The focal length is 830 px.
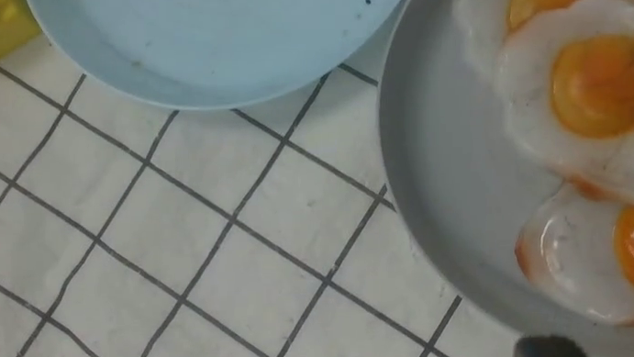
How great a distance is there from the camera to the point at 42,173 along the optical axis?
37.3cm

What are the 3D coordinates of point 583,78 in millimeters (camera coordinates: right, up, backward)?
(98, 37, -308)

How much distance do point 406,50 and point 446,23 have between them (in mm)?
20

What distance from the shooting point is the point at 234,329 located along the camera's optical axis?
0.342 m

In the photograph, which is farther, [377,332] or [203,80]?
[203,80]

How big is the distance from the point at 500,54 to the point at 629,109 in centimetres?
5.2

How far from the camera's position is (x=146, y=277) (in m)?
0.351

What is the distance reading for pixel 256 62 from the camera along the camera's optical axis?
361 millimetres

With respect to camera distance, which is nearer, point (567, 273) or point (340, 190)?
point (567, 273)

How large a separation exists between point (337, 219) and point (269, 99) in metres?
0.057

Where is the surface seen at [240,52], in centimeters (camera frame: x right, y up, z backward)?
(-3.3, 5.5, -36.4)

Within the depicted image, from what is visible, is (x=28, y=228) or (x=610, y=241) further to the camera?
(x=28, y=228)

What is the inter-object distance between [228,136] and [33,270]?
0.343 feet

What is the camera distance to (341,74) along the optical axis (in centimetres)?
35.4

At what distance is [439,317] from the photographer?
326 mm

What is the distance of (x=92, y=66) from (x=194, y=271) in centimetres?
10.0

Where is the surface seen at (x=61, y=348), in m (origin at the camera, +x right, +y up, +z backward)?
(-0.110, -0.073, -0.356)

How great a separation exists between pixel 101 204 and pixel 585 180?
20.2 cm

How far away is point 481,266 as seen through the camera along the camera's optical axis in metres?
0.323

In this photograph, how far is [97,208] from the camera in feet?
1.196

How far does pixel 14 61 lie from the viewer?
0.387 metres
